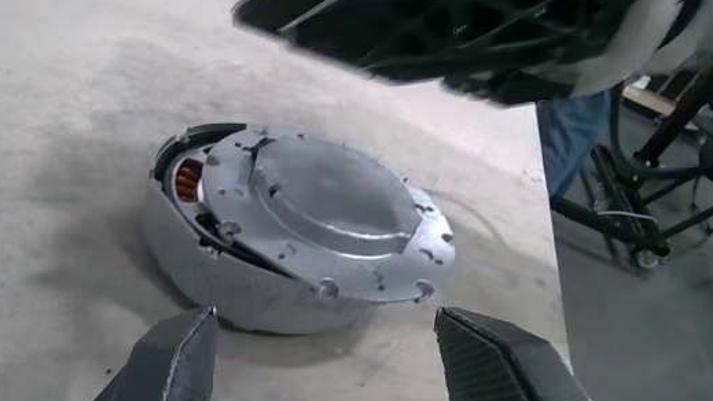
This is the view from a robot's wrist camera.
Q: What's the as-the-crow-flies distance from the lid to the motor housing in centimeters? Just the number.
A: 3.3
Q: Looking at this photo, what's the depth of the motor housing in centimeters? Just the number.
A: 15.0
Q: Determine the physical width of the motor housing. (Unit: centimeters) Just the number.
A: 10.0
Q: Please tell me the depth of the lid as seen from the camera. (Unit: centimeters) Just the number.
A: 16.1
